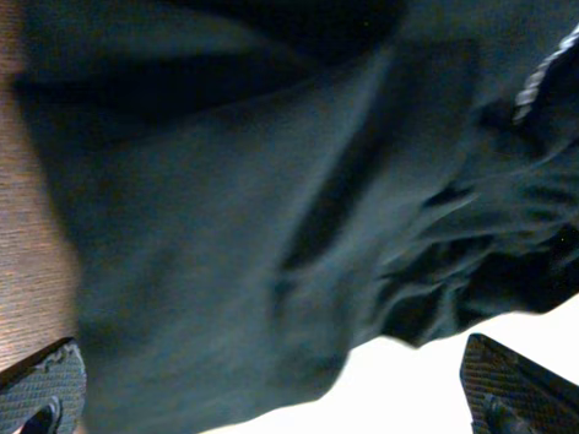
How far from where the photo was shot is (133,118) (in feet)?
0.44

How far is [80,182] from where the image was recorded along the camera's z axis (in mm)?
137

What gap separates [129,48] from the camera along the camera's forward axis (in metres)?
0.12

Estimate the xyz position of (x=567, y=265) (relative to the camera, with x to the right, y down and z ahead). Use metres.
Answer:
(0.220, 0.038, 0.320)

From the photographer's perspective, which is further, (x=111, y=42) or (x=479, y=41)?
(x=479, y=41)

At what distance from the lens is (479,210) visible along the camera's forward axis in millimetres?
257

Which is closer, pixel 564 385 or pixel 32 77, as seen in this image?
pixel 564 385

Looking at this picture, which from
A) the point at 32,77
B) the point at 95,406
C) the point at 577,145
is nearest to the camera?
the point at 32,77

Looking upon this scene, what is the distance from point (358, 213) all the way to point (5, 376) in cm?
16.1

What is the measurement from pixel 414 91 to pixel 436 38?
0.02 metres

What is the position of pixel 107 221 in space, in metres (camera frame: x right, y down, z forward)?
(-0.069, 0.002, 0.149)

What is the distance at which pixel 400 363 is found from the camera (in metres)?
0.32

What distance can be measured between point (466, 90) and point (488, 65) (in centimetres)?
1.8

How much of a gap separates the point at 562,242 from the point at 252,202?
0.883ft

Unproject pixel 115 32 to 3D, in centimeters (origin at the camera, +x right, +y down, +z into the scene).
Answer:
(-5.4, -5.7, 12.1)

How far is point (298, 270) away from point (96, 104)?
0.12 m

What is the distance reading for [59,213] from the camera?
0.14 meters

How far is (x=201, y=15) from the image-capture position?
12.9 cm

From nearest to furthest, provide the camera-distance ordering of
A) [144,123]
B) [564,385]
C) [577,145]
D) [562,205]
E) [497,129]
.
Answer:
[564,385] → [144,123] → [497,129] → [577,145] → [562,205]

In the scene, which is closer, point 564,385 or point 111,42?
point 564,385

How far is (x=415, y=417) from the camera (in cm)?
38.8

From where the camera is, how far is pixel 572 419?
0.06 meters

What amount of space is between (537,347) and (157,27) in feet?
1.66
